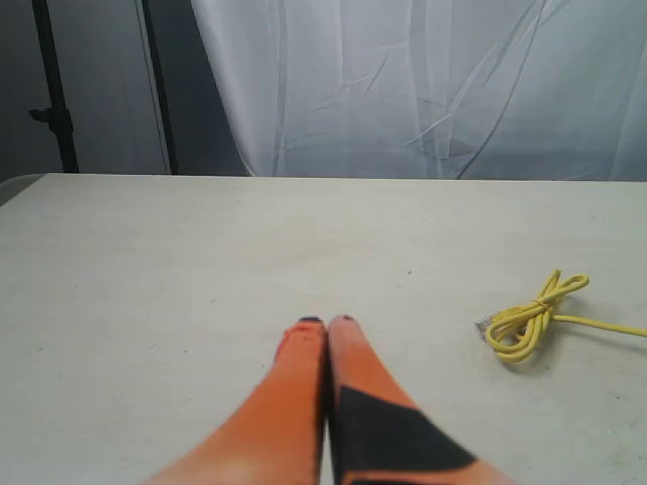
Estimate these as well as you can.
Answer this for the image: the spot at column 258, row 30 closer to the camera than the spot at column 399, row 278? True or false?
false
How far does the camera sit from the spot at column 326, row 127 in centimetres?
73.4 centimetres
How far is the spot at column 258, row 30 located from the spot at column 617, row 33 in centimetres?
46.8 centimetres
